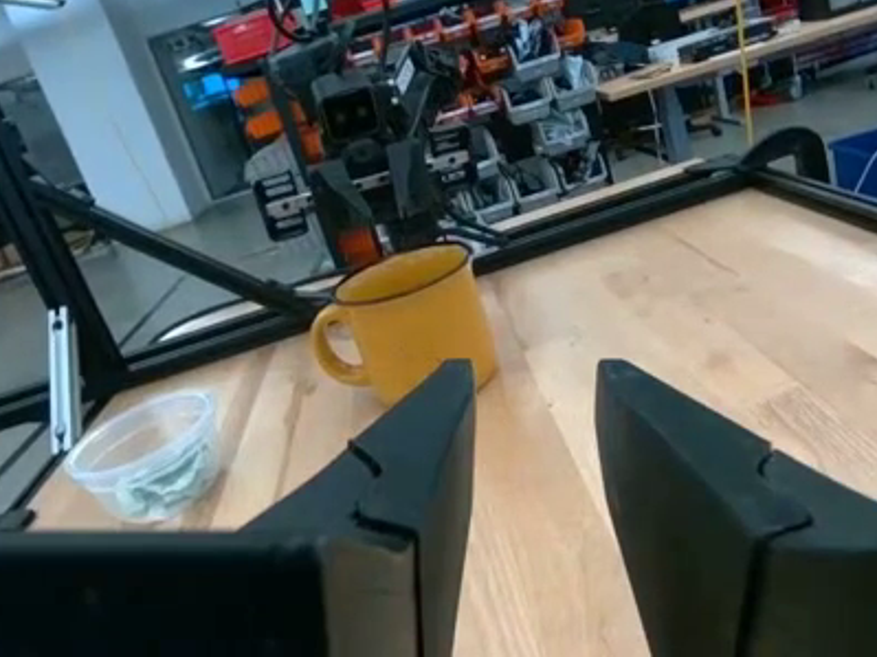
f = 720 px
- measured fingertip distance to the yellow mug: 0.375 meters
